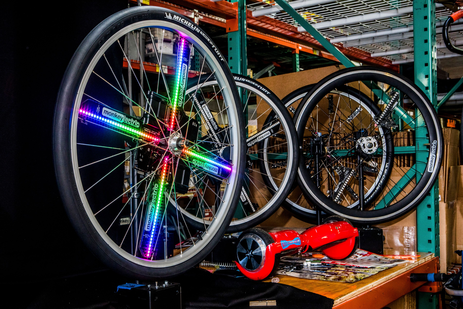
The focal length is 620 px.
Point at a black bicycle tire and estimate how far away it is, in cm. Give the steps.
Position in the image: (64, 141)
Endpoints: (116, 13), (125, 274)
Size in pixels = √((125 - 116)² + (274 - 13)²) = 261 px
Actual size ≈ 62.4 cm
Distance = focal length × actual size / size in pixels = 620 × 62.4 / 261 = 148.2 cm
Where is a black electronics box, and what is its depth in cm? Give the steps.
Position in the image: (224, 250)
Endpoints: (212, 262), (237, 237)
Size in pixels = √((237 - 212)² + (262 - 237)²) = 35 px
Actual size ≈ 11.7 cm
Distance = focal length × actual size / size in pixels = 620 × 11.7 / 35 = 207.3 cm
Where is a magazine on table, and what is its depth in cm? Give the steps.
Position in the image: (365, 261)
Endpoints: (321, 260), (409, 261)
Size in pixels = √((409 - 321)² + (261 - 260)²) = 88 px
Actual size ≈ 30.0 cm
Distance = focal length × actual size / size in pixels = 620 × 30.0 / 88 = 211.4 cm
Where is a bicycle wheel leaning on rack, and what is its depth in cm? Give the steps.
Position in the image: (146, 143)
Endpoints: (137, 8), (153, 278)
Size in pixels = √((153 - 137)² + (278 - 8)²) = 270 px
Actual size ≈ 78.7 cm
Distance = focal length × actual size / size in pixels = 620 × 78.7 / 270 = 180.7 cm
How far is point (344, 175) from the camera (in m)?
2.443
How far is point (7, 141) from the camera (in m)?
1.793
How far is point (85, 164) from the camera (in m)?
1.972
